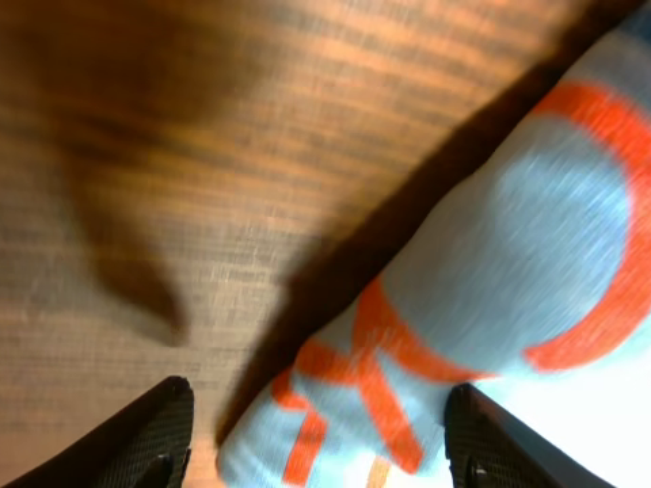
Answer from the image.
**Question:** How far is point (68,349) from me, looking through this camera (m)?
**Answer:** 0.10

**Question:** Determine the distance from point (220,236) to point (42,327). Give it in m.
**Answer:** 0.04

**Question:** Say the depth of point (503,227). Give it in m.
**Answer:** 0.08

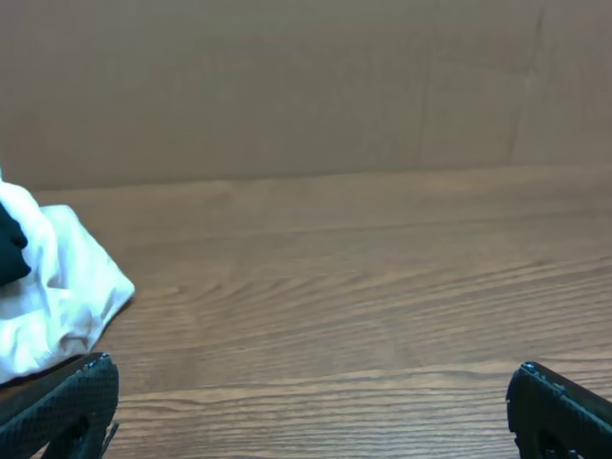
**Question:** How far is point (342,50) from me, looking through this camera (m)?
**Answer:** 0.54

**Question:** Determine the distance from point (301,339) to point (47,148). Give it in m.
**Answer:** 0.48

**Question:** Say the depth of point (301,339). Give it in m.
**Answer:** 0.33

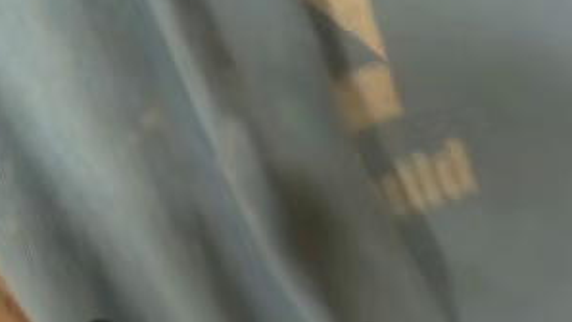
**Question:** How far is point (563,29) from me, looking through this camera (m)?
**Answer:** 0.14

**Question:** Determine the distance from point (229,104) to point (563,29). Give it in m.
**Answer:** 0.07

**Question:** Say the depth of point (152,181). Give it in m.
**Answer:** 0.15

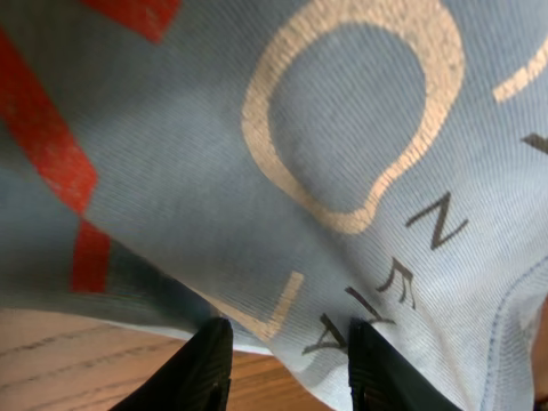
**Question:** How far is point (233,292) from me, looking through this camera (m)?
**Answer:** 0.07

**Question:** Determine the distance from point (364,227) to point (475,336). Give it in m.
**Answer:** 0.07

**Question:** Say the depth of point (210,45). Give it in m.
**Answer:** 0.05

